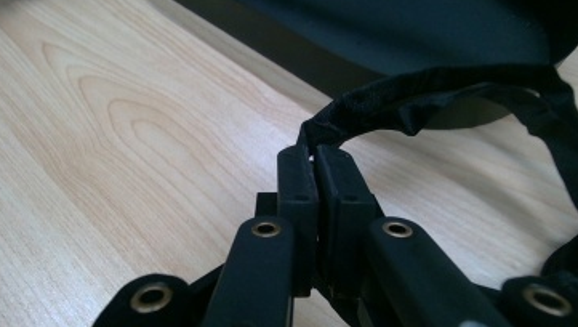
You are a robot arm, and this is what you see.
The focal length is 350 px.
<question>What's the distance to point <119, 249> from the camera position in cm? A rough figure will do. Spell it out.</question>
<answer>Fourteen centimetres</answer>
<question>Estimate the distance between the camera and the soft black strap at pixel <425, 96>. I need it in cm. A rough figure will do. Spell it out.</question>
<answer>Thirteen centimetres</answer>
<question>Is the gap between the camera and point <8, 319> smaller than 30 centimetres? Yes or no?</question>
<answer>Yes</answer>
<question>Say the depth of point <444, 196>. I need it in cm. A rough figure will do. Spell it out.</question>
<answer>Fifteen centimetres</answer>
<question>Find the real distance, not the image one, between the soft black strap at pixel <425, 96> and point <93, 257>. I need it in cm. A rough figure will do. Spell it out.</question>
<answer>Fifteen centimetres</answer>
